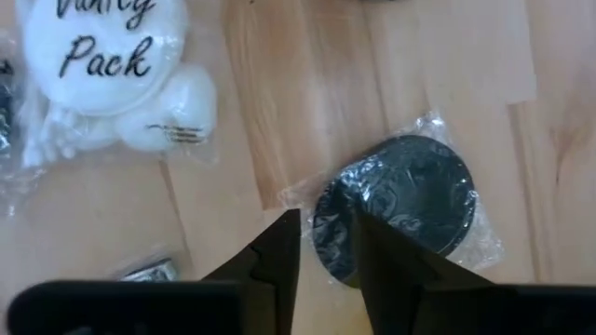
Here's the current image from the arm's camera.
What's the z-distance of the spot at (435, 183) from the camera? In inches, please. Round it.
7 in.
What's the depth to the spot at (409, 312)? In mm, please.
63 mm.
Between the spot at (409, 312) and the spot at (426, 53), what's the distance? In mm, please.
154 mm.
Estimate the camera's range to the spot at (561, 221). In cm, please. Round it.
19 cm.
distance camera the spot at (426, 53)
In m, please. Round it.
0.17 m.
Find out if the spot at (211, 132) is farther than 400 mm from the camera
No.
